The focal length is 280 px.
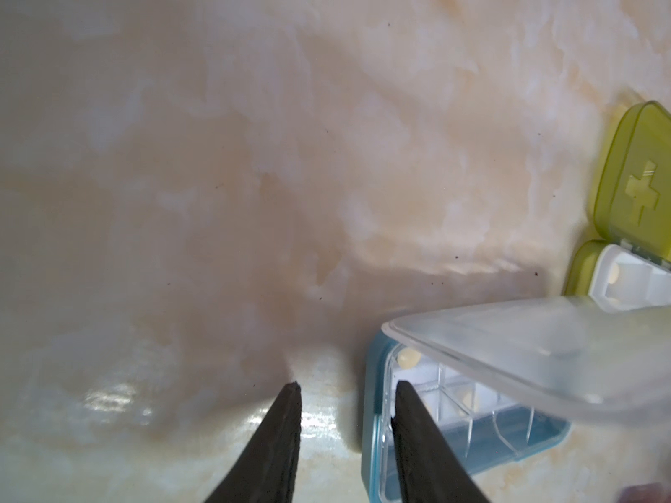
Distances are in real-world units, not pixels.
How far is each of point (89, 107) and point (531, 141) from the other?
0.16m

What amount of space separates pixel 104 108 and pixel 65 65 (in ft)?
0.04

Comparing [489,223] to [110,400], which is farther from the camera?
[489,223]

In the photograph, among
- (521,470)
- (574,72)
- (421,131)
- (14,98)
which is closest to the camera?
(14,98)

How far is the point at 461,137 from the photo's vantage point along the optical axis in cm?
11.3

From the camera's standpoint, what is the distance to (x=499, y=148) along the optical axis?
0.12 metres

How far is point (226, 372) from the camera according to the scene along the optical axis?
0.306 ft

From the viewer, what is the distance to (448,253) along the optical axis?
119 millimetres

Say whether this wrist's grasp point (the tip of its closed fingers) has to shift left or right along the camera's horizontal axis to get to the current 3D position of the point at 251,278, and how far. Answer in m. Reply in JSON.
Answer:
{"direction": "left", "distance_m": 0.029}

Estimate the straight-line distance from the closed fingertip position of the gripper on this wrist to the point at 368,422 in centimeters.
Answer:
1.5

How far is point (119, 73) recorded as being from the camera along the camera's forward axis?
7.4 centimetres

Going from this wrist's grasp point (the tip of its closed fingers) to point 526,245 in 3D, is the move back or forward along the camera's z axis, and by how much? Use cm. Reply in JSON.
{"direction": "forward", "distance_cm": 3.9}

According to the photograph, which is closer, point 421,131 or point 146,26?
point 146,26

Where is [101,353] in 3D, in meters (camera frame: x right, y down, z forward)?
(-0.065, 0.027, 0.081)

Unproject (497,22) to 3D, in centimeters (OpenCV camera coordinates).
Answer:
(6.7, -8.8, 11.2)

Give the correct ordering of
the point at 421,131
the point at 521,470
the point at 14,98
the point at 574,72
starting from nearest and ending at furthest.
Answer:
the point at 14,98
the point at 421,131
the point at 574,72
the point at 521,470

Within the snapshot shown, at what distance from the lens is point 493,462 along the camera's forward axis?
0.12 meters

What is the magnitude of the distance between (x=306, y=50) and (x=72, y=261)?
0.09 m

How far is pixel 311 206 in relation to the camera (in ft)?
0.31

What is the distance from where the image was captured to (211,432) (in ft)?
0.31

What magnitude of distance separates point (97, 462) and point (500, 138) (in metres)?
0.18

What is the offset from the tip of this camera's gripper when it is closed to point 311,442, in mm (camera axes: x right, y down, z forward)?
(-11, 19, 11)

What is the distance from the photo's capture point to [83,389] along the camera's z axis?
0.08 meters

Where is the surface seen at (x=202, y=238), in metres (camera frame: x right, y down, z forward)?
(-0.040, -0.004, 0.085)

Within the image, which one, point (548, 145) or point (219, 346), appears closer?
point (219, 346)

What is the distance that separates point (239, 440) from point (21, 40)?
4.67 inches
